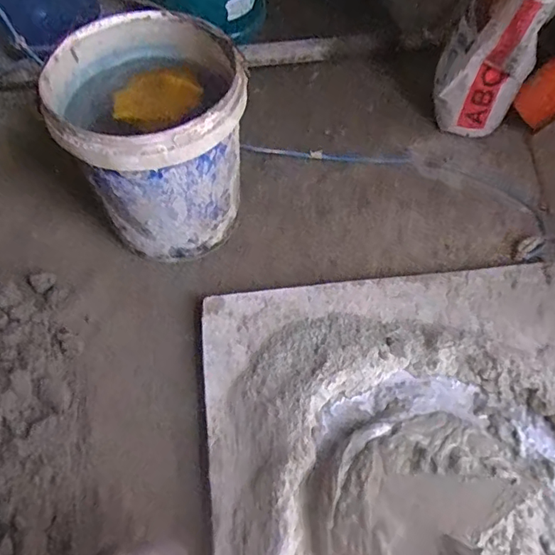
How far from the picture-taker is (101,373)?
0.829 m

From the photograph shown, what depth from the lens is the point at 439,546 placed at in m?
0.511

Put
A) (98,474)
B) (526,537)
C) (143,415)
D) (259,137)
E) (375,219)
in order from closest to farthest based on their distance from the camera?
1. (526,537)
2. (98,474)
3. (143,415)
4. (375,219)
5. (259,137)

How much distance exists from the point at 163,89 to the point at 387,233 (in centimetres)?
47.6

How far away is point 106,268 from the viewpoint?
947 millimetres

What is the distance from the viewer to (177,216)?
0.833 meters

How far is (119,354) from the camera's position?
0.858 m

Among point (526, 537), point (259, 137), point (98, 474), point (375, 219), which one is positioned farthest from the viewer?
point (259, 137)

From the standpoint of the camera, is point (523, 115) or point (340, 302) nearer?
point (340, 302)

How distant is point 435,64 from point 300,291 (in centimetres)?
67.5

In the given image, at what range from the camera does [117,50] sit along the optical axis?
2.799ft

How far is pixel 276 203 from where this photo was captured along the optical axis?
99.6 cm

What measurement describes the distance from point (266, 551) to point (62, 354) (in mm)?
452

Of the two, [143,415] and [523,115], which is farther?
[523,115]

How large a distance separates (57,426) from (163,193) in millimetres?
386

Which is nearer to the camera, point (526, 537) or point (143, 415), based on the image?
point (526, 537)

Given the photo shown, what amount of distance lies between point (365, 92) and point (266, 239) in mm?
472

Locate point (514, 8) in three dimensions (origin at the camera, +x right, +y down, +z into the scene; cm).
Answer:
(39.7, -45.1, 88.8)

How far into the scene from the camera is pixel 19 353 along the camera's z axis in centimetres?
79.3

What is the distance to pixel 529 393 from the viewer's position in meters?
0.748

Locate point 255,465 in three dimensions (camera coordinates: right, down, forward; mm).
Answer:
(-32, 269, 711)

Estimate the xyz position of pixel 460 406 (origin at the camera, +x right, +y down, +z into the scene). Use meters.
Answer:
(0.273, 0.194, 0.758)

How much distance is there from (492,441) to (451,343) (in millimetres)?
152
